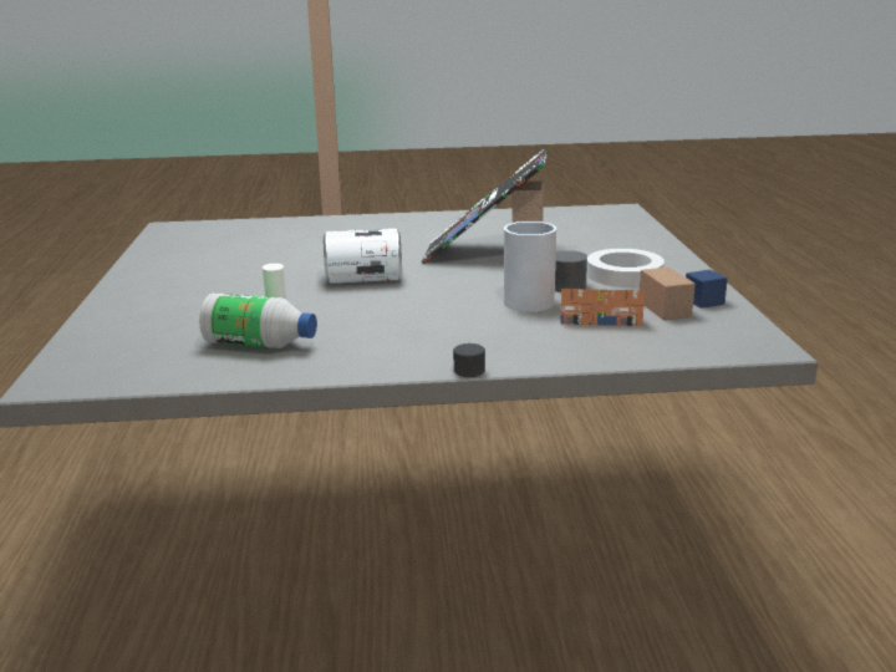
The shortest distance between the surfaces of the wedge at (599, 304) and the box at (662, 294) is 2.2 cm.
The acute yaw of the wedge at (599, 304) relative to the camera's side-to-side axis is 7 deg.
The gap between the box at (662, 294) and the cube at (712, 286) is 2.1 cm.
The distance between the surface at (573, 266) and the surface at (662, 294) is 14.5 cm.
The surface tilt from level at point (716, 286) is 89 deg.
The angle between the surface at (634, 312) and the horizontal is 90 deg.
